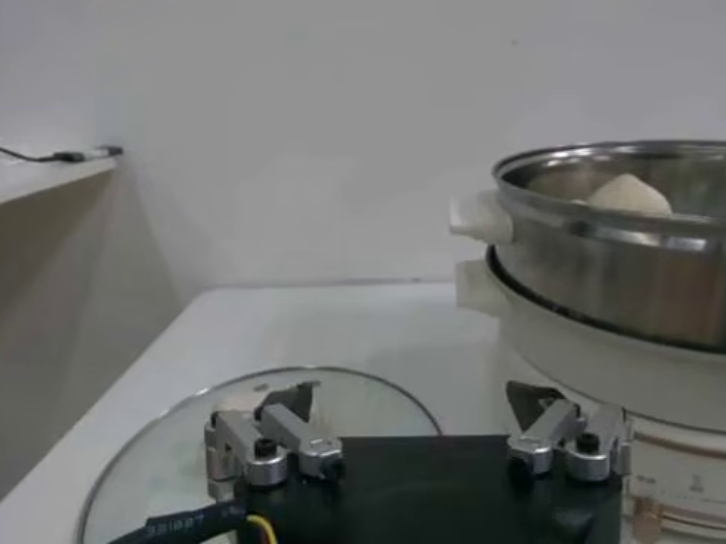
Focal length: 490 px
distance from the surface at column 503, row 290 to the surface at column 58, row 221 is roughly 68.7 centimetres
The camera sees the surface at column 58, row 221 at a depth of 74.5 centimetres.
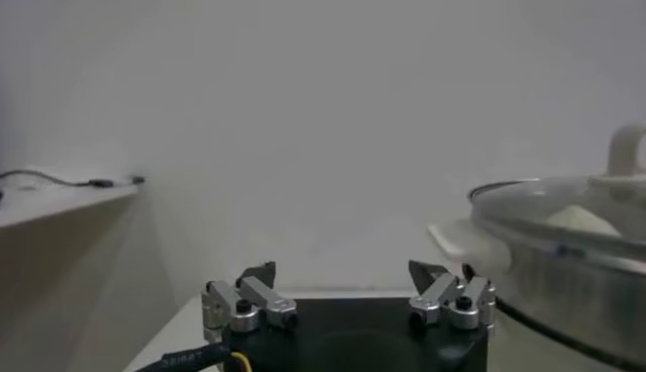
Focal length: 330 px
distance from the surface at column 379, row 110 to the surface at column 567, row 248 is roughly 40.3 centimetres
The camera sees the surface at column 379, row 110 at a depth of 55.9 centimetres.
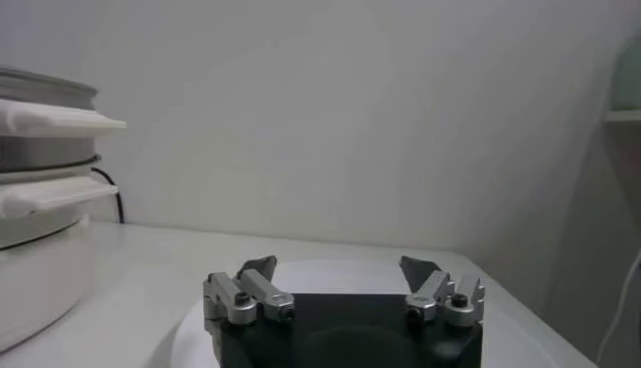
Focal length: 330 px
distance from the surface at column 243, row 184 to the surface at column 410, row 195 is roughly 30.1 centimetres
The camera sees the surface at column 243, row 184 at a depth of 58.5 centimetres.
